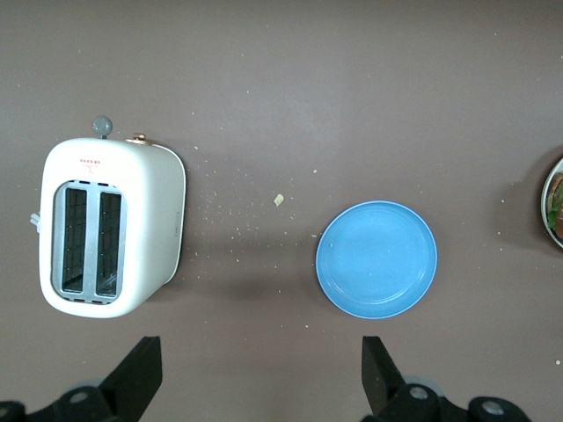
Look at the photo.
How much approach distance remains between the fingertips and the blue plate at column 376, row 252? Tell me briefly.
0.40 meters ahead.
Relative to my fingertips, how far to the side is the blue plate? Tell me briefly.
Probably 0.16 meters to the right.
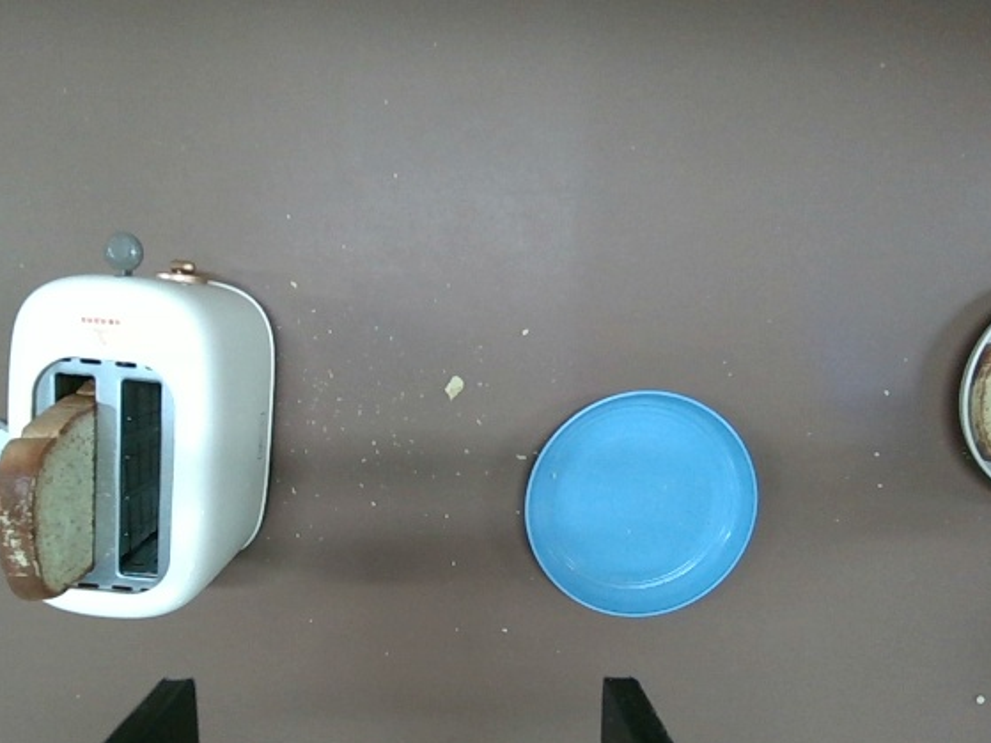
How much approach distance remains between the fingertips and the tan bread slice at column 43, row 483? Tell me briefly.
0.21 meters ahead.
Relative to my fingertips, how far to the side is the tan bread slice at column 43, row 483? Tell me briefly.
Probably 0.21 meters to the left.
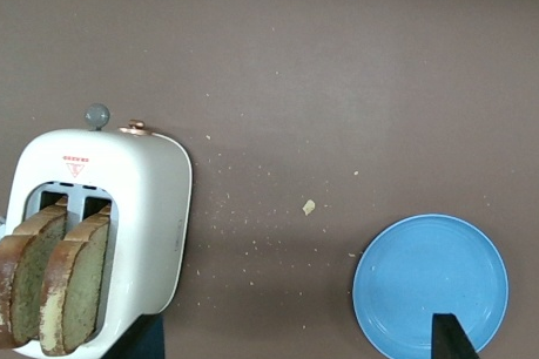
How much approach distance remains between the fingertips and the tan bread slice at column 22, row 252? Tell me briefly.
0.20 meters ahead.
Relative to my fingertips, how far to the side is the tan bread slice at column 22, row 252? Tell me briefly.
Probably 0.24 meters to the left.
